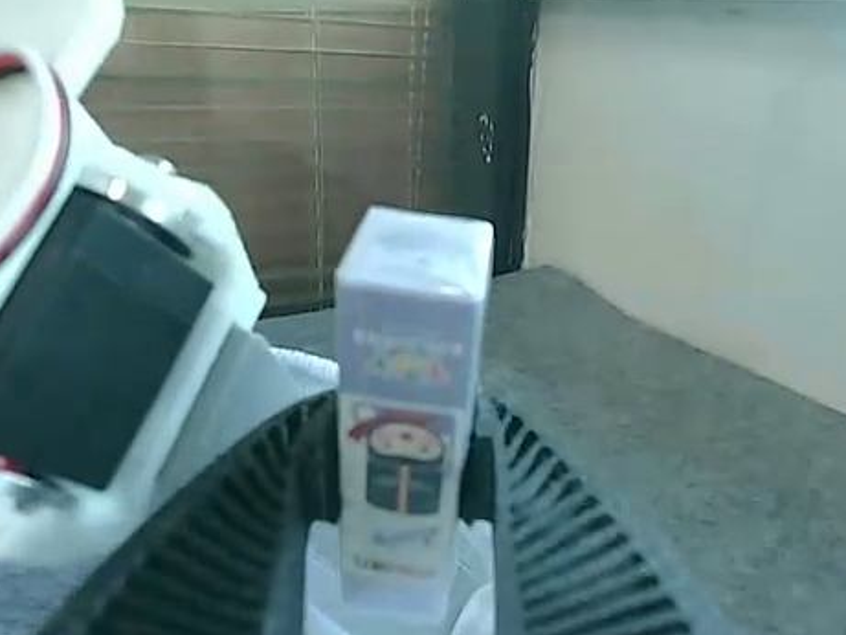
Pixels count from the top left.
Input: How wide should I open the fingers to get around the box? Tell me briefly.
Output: Somewhere near 1.8 centimeters.
